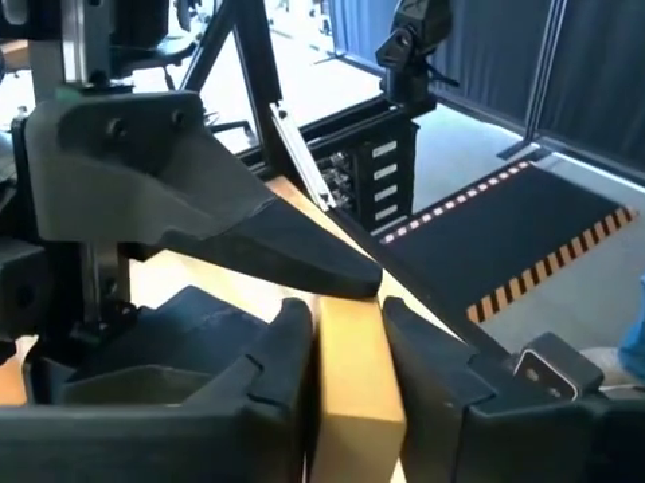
camera to the spot at pixel (594,73) distance pls
Give it in m. Leave out the unit.
1.731
Camera-to-tan-orange wooden block near (352,383) range, in m? Leave out the unit.
0.078
which is deeper the spot at pixel (402,117) or the spot at pixel (481,317)
spot at pixel (481,317)
How far away does the spot at pixel (441,334) sit from the point where this was shot, in m? Leave out the unit.
0.084
Is the spot at pixel (341,114) nearer to the camera than the spot at pixel (504,203), or the other way round?
spot at pixel (341,114)
Along the viewing direction, how far away is the spot at pixel (543,126), in m? Leave out the unit.
2.038
Judging from the image, how far is the spot at pixel (402,117) from the tan-orange wooden block near (352,383), in m? Leave out the unit.
0.640
